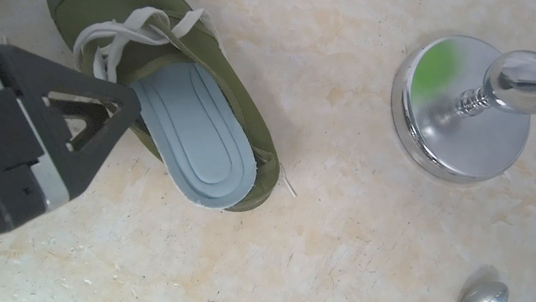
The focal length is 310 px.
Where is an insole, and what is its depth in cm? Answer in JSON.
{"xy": [203, 144], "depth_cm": 22.2}
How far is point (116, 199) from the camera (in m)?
0.272
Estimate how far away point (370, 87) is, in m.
0.328
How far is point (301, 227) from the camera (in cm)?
29.1
